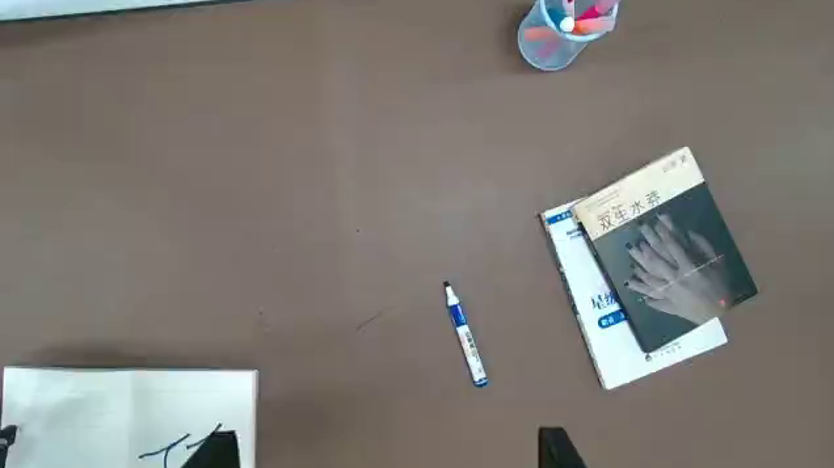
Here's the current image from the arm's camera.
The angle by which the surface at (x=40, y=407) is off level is 2°.
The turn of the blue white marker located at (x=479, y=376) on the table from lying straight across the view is 71°.
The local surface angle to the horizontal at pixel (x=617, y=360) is 2°.
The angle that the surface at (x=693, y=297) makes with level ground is 2°.
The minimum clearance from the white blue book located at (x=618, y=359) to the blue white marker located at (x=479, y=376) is 12.8 cm.
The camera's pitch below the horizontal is 85°.
